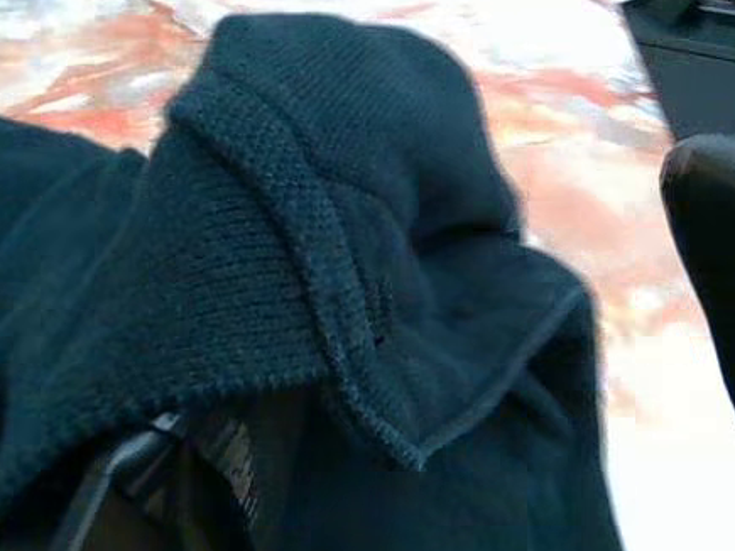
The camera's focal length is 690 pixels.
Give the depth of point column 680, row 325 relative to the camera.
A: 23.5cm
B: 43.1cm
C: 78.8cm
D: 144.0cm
A: 23.5cm
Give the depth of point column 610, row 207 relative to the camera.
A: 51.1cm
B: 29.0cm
B: 29.0cm
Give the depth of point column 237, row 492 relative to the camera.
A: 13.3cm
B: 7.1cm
B: 7.1cm
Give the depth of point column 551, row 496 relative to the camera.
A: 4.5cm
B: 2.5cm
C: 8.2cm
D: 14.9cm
D: 14.9cm
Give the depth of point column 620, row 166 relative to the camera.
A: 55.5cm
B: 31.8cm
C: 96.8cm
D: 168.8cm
B: 31.8cm
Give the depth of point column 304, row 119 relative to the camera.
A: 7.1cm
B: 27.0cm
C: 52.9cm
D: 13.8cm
A: 7.1cm
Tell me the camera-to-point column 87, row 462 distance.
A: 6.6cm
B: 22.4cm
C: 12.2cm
A: 6.6cm
